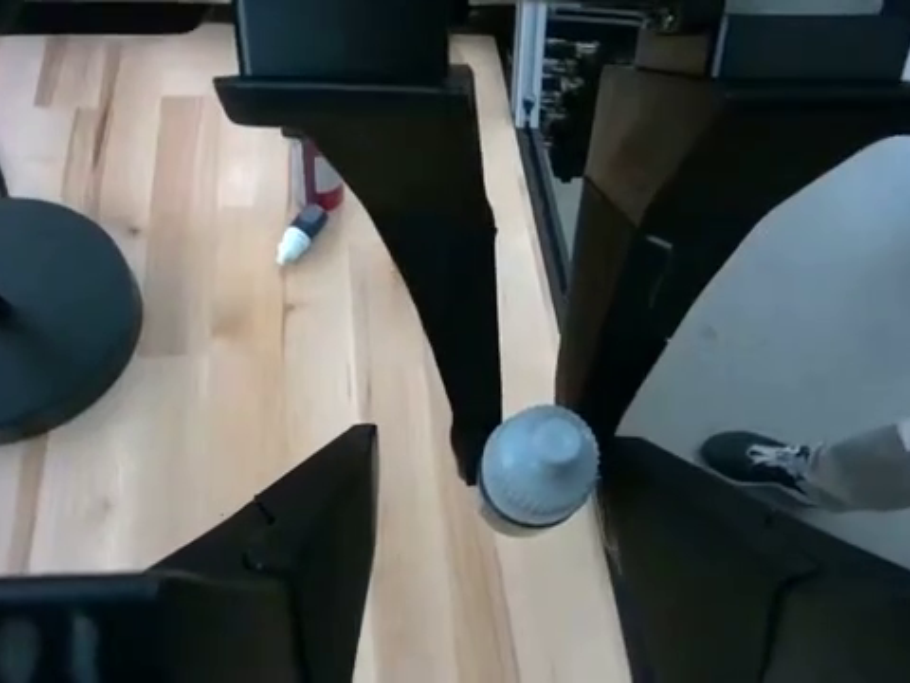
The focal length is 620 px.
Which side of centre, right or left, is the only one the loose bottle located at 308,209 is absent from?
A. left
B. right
B. right
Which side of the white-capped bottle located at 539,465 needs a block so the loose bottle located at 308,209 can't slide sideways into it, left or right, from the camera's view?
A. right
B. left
B. left
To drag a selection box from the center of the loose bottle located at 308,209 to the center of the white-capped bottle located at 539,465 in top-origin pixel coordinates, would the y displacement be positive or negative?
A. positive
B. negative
A. positive
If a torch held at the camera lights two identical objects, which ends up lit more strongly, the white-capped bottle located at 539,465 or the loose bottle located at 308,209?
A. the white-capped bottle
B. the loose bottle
A. the white-capped bottle
